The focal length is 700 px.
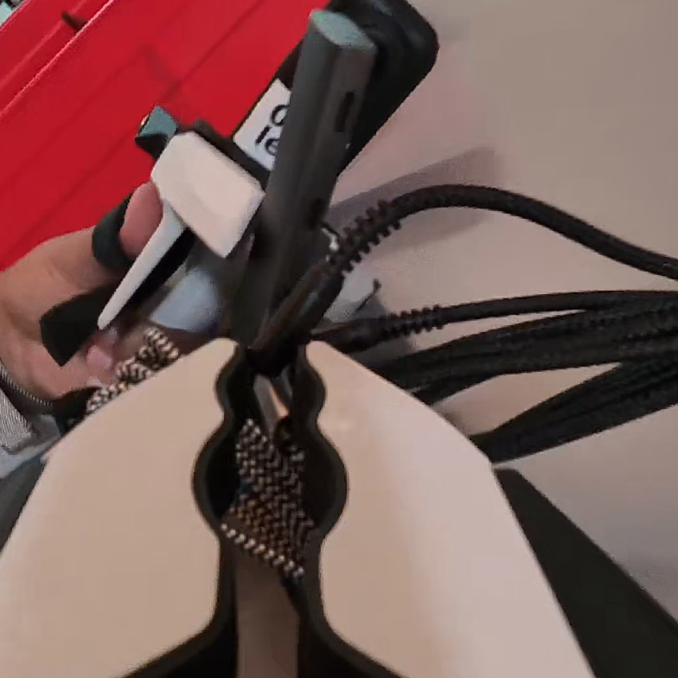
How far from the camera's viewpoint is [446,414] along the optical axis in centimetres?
21.8

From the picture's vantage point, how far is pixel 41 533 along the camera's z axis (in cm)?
7.9

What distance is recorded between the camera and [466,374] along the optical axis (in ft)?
0.46

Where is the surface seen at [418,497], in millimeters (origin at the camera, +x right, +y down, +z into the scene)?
(10, 21, 91)

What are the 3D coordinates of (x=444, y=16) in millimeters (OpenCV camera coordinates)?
(50, -161, 374)

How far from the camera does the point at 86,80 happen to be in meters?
0.34

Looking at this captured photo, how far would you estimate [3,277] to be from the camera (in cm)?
26.7

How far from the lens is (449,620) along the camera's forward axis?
7.4cm

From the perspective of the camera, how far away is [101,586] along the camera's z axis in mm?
73

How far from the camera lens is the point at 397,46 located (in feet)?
0.88

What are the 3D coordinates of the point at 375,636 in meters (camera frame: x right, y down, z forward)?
(0.003, 0.031, 0.071)

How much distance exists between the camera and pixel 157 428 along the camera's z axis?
3.95 inches
